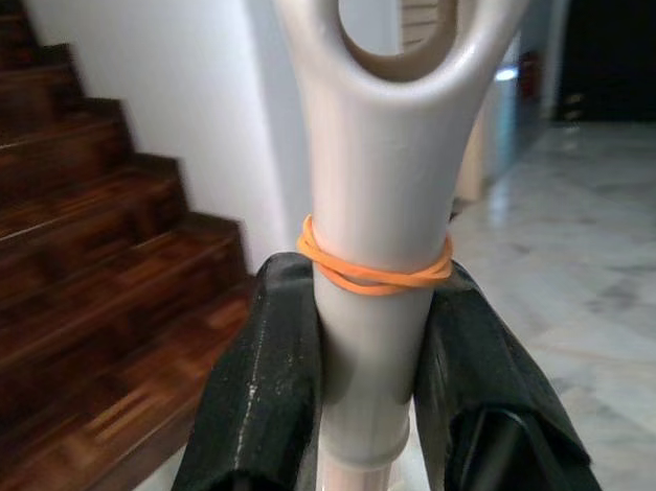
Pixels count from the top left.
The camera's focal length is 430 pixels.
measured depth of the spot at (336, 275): 65 millimetres
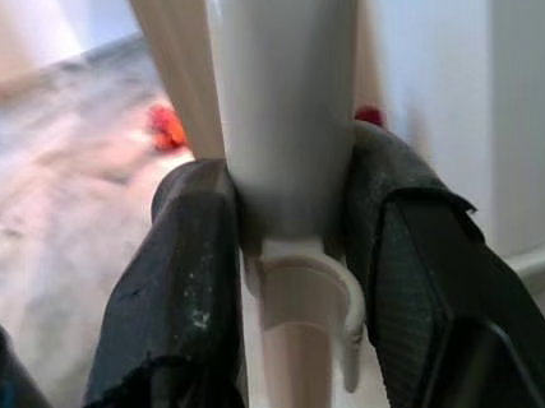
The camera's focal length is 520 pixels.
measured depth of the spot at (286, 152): 76 millimetres
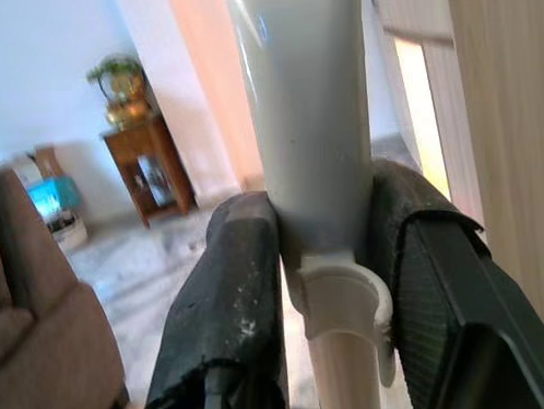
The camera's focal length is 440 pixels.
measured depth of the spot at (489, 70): 830 millimetres
